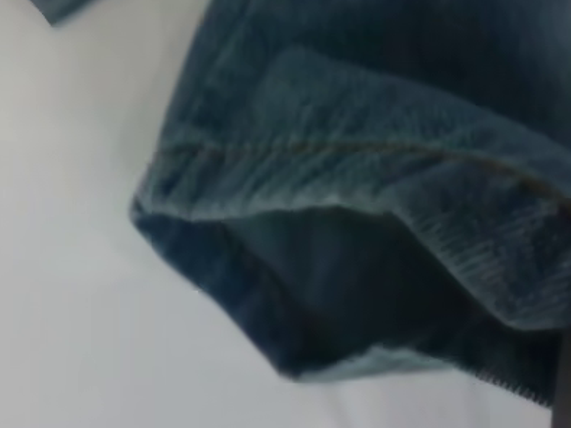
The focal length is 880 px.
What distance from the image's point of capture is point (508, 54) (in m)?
0.235

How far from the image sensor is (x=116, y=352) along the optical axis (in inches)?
11.08

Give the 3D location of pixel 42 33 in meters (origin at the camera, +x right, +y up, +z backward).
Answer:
(-0.067, 0.050, -0.244)

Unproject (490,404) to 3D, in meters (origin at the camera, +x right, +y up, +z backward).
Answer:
(0.065, -0.060, -0.281)

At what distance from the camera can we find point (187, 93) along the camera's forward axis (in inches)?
9.44

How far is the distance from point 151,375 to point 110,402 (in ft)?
0.057

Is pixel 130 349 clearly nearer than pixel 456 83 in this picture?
No

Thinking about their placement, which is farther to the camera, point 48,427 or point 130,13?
point 48,427

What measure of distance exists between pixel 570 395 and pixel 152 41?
162 mm

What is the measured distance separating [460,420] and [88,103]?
5.93 inches

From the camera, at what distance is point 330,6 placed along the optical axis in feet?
0.748

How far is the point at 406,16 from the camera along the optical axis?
231 millimetres

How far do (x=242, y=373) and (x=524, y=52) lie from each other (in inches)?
5.12

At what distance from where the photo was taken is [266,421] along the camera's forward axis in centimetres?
28.8

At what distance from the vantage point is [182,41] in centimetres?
24.2

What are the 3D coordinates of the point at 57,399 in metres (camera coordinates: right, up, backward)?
(-0.073, -0.060, -0.290)

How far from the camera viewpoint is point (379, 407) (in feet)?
0.929

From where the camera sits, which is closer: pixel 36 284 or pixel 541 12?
pixel 541 12

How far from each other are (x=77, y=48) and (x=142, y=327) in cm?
8.8

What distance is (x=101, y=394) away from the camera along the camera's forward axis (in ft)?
0.944
